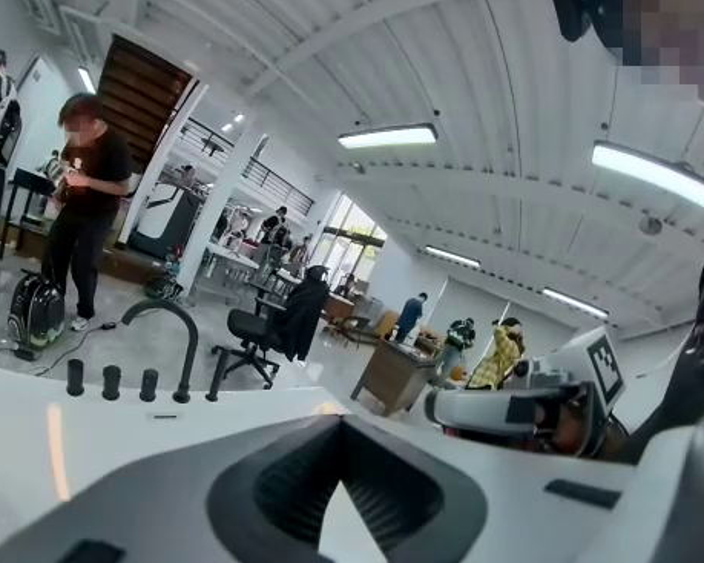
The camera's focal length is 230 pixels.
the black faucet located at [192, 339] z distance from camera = 0.50 metres.
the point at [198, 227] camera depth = 2.41 metres.
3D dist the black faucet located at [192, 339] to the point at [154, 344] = 1.42 metres.
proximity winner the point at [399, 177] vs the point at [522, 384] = The point at [522, 384].
